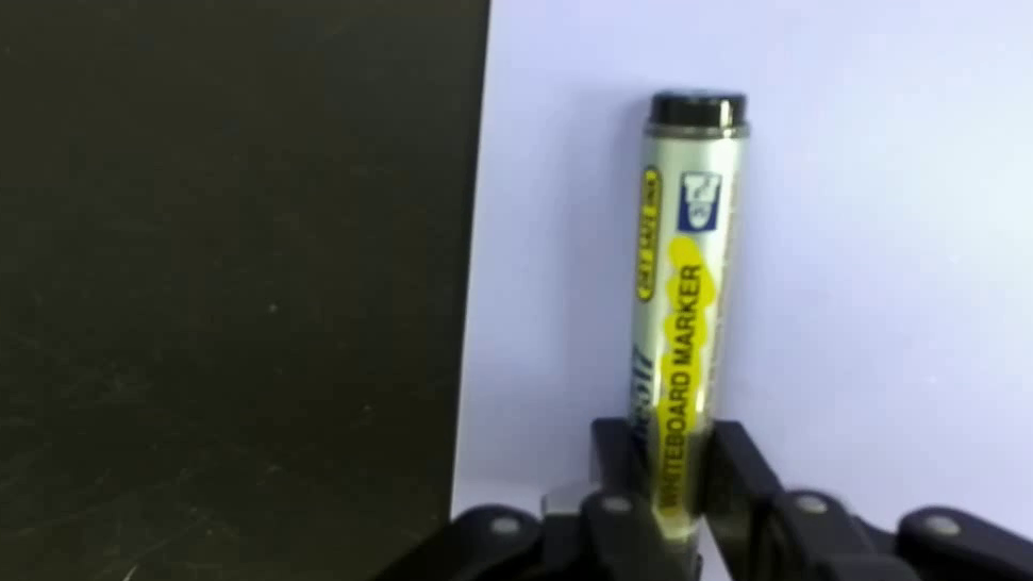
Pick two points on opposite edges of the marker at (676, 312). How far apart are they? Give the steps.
Physical size ≈ 1.7 cm
Edges: (634, 307), (722, 318)
Apparent size = √((722 − 634)² + (318 − 307)²) = 89 px
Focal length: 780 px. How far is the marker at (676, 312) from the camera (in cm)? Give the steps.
Distance = focal length × physical size ÷ apparent size = 780 × 1.7 ÷ 89 = 14.9 cm
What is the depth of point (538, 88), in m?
0.15
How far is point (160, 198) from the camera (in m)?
0.15
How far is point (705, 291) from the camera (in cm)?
14.9
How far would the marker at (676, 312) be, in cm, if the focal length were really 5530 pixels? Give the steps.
Distance = focal length × physical size ÷ apparent size = 5530 × 1.7 ÷ 89 = 105.6 cm
